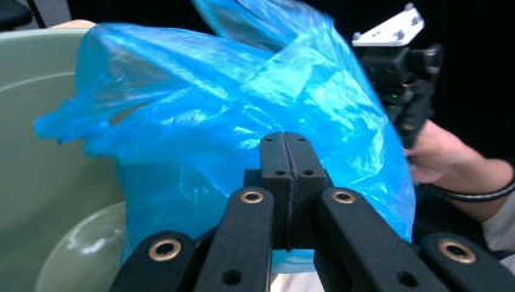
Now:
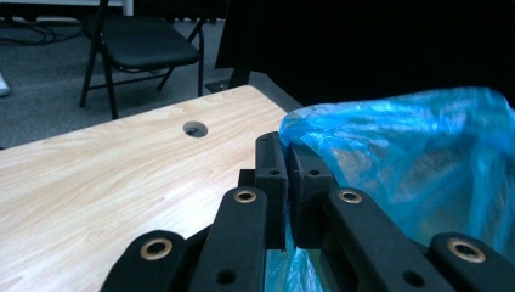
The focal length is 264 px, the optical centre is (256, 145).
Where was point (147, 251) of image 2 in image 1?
on the gripper
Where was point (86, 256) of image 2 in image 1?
out of view
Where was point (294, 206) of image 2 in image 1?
on the gripper
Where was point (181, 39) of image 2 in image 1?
out of view
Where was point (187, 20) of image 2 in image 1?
out of view
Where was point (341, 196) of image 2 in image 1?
on the gripper
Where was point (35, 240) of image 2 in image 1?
out of view
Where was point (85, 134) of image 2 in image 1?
out of view
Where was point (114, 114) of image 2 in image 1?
out of view
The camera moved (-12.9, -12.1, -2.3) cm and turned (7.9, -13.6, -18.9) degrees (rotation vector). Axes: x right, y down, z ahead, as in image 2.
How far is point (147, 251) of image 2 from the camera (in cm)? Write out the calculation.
Match in image 1: it moves with the camera, so can't triangulate
Depth by eye ≈ 5.6 cm
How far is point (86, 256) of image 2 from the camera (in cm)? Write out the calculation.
Match in image 1: out of view, so can't triangulate
Depth by eye ≈ 31.4 cm
